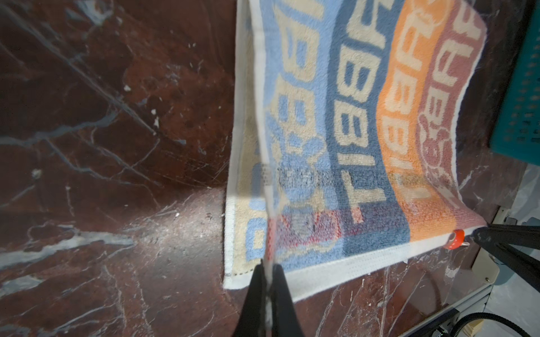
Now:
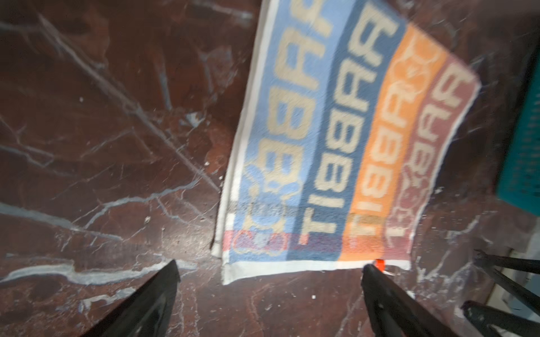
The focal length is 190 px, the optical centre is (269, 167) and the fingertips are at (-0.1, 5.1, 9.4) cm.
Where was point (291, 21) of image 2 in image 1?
out of view
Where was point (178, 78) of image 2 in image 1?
out of view
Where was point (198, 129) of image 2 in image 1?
[104, 29]
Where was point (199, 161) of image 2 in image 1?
[114, 83]
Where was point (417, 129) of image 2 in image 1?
[432, 71]
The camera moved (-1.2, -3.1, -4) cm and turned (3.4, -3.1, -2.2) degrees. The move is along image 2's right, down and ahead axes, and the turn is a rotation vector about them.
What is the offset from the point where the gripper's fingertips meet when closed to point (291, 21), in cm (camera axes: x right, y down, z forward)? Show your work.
In image 1: out of view, so can't triangulate
Estimated depth ≈ 15.2 cm
Right of the camera ≈ 1.8 cm
Down from the camera ≈ -11.0 cm
Offset = (right, down, depth) - fingertips = (1.8, -11.0, 15.2) - (-0.1, 5.1, 9.4) = (1.9, -16.1, 5.8) cm
Between the fingers? no
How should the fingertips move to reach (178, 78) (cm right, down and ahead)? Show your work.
In image 1: out of view, so can't triangulate
Estimated depth ≈ 13.4 cm
Right of the camera ≈ -6.4 cm
Down from the camera ≈ -5.9 cm
Offset = (right, down, depth) - fingertips = (-6.4, -5.9, 13.4) - (-0.1, 5.1, 9.4) = (-6.3, -11.0, 4.0) cm
Between the fingers? no
